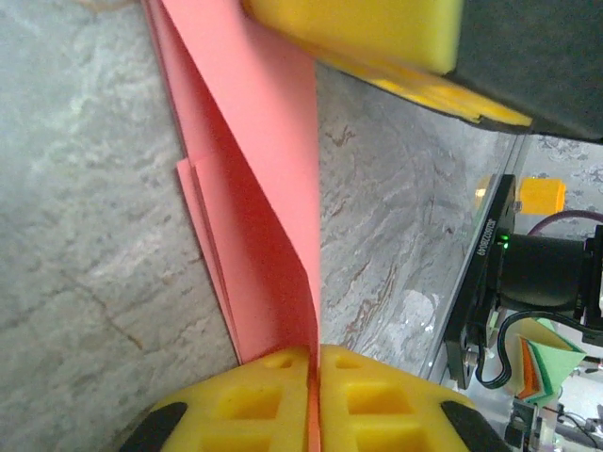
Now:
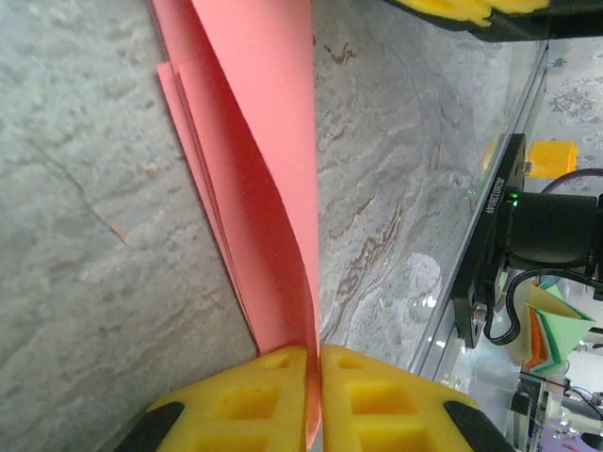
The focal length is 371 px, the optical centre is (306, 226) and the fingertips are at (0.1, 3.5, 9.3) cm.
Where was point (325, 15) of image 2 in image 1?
[327, 105]
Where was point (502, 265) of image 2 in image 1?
[493, 306]
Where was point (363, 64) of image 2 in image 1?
[361, 141]
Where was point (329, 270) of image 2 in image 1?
[326, 338]
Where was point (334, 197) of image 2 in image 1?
[332, 269]
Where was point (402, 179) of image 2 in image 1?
[397, 239]
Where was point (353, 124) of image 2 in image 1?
[351, 198]
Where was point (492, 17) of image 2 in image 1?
[480, 118]
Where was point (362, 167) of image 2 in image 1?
[359, 235]
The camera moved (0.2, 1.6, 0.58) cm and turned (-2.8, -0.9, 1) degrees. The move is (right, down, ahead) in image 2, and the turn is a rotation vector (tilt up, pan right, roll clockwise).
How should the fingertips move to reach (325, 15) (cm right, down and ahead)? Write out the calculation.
In image 1: (327, 105)
Lens distortion: small
Without the rotation = (327, 105) rotated by (2.8, 0.9, -1) degrees = (331, 84)
Shift in y = 84 - 15 = 69 px
Pixels from centre = 84 - 226 = -142 px
Depth = (focal length · move down - pixels from centre · move ahead) / shift = (371 · 1.6 - (-142) · 0.58) / 69 = (593.6 - (-82.36)) / 69 = 675.96 / 69 = 9.8 cm
Right of the camera = (x - centre x) · depth / focal length = (325 - 306) · 9.8 / 371 = 0.5 cm
Down from the camera = (y - centre y) · depth / focal length = (15 - 226) · 9.8 / 371 = -5.6 cm
From the fingertips = (right, down, depth) - fingertips = (0.5, -5.6, 9.8) - (0.1, 3.5, 9.3) = (0.4, -9.1, 0.5) cm
Would closing now pinch that exact spot? no
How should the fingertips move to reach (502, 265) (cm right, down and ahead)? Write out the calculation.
In image 1: (493, 306)
Lens distortion: small, but the point shifts too little to triangulate reliably
Depth ≈ 27.9 cm
Right of the camera ≈ 14.9 cm
Down from the camera ≈ 2.9 cm
From the fingertips = (right, down, depth) - fingertips = (14.9, 2.9, 27.9) - (0.1, 3.5, 9.3) = (14.8, -0.6, 18.6) cm
Would closing now pinch that exact spot? no
